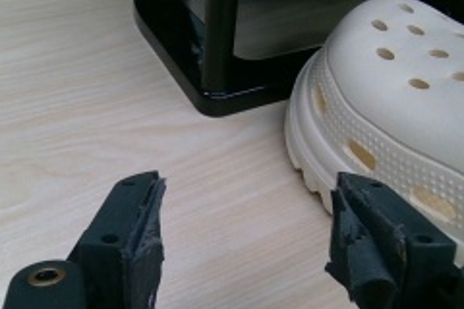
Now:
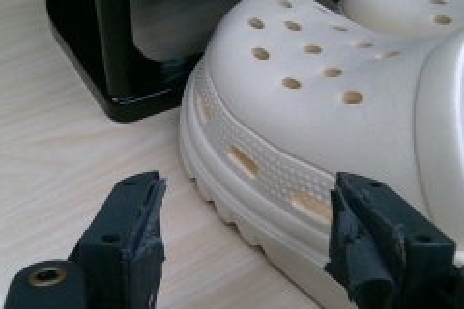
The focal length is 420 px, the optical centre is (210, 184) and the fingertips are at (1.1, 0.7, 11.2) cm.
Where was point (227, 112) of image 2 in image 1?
[348, 107]
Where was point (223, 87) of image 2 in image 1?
[345, 83]
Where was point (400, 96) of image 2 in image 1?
out of view
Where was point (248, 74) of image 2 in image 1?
[373, 72]
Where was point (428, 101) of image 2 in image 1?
out of view
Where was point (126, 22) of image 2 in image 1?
[232, 19]
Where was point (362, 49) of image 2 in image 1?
out of view
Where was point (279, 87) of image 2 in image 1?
[406, 86]
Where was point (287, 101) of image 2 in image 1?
[414, 100]
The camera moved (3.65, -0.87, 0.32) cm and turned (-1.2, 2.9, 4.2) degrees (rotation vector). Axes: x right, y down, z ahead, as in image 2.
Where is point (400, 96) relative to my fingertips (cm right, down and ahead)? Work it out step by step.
Same point in image 1: out of view, so can't triangulate
Depth by eye ≈ 13.3 cm
Right of the camera = (x − centre x) × depth / focal length = (400 − 210) × 13.3 / 420 = 6.0 cm
Down from the camera = (y − centre y) × depth / focal length = (96 − 184) × 13.3 / 420 = -2.8 cm
Offset = (right, down, depth) − fingertips = (6.0, -2.8, 13.3) − (1.1, 0.7, 11.2) = (4.9, -3.5, 2.1) cm
Between the fingers? no
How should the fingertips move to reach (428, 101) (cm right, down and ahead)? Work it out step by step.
Same point in image 1: out of view, so can't triangulate
Depth by eye ≈ 12.5 cm
Right of the camera = (x − centre x) × depth / focal length = (428 − 210) × 12.5 / 420 = 6.5 cm
Down from the camera = (y − centre y) × depth / focal length = (101 − 184) × 12.5 / 420 = -2.5 cm
Offset = (right, down, depth) − fingertips = (6.5, -2.5, 12.5) − (1.1, 0.7, 11.2) = (5.4, -3.2, 1.3) cm
Between the fingers? no
